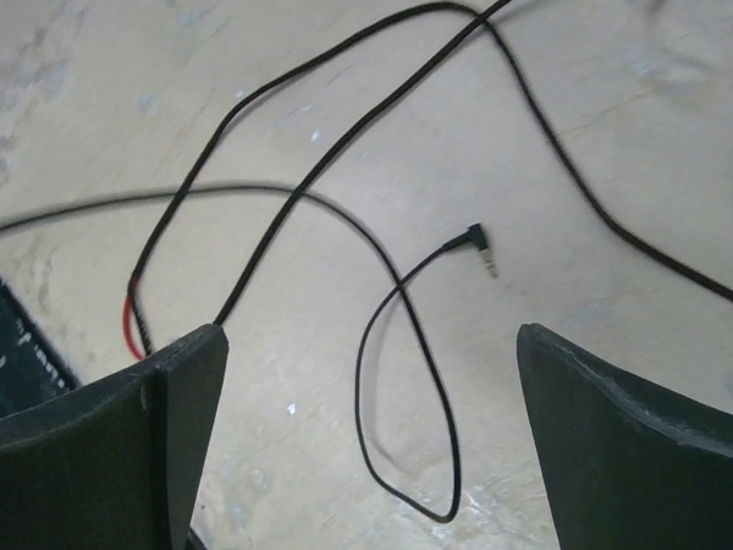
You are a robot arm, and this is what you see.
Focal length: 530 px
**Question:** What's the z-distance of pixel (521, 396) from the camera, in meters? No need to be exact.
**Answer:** 0.26

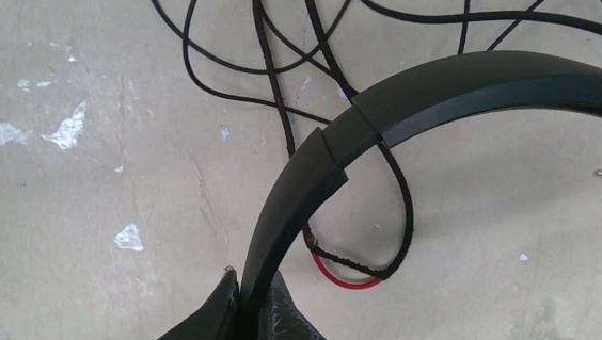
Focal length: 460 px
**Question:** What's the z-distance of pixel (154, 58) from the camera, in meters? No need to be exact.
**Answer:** 0.25

